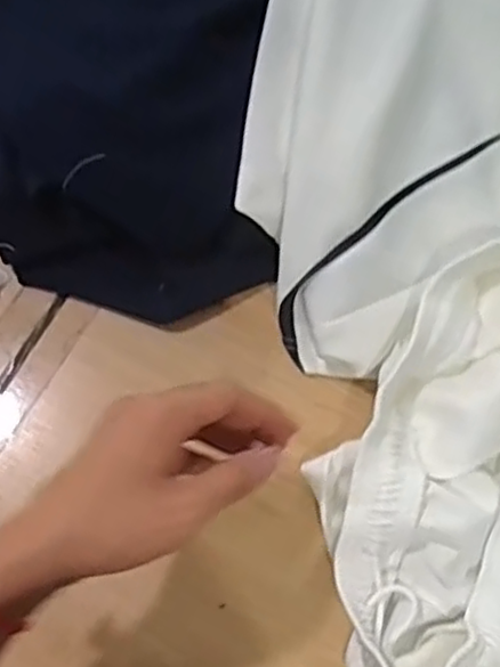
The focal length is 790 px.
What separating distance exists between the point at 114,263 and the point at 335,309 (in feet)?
0.542

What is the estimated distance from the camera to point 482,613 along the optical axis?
49.1cm

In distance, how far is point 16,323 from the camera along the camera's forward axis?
0.596 metres

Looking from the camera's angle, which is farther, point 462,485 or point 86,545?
point 462,485

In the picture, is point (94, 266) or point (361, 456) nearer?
point (361, 456)

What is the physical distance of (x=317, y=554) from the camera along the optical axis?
53.8 centimetres

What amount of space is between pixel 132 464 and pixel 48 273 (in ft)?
0.866

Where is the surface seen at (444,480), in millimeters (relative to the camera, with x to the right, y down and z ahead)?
(130, 99, 526)

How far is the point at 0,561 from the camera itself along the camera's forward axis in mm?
359

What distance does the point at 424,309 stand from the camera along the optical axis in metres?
0.540

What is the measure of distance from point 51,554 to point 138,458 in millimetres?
60

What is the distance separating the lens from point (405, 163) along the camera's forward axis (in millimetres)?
547

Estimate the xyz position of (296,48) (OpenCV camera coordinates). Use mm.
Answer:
(29, -182, 537)

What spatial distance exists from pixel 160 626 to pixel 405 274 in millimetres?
297

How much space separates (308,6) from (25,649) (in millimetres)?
460

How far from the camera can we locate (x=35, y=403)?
0.578 meters

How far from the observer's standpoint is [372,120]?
53.0 cm

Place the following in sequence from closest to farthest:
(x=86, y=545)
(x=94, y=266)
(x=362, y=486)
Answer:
(x=86, y=545) < (x=362, y=486) < (x=94, y=266)

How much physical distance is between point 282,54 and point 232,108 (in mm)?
46

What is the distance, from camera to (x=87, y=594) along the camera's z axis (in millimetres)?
525

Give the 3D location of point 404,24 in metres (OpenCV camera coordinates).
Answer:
(0.096, -0.192, 0.527)

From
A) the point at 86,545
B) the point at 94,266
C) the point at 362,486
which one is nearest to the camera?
the point at 86,545
